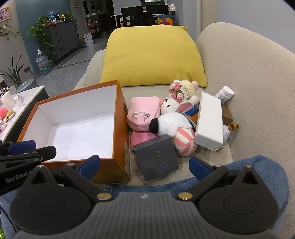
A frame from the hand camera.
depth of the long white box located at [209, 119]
~26.2 cm
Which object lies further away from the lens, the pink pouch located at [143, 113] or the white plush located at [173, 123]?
the pink pouch
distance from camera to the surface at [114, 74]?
~50.4 cm
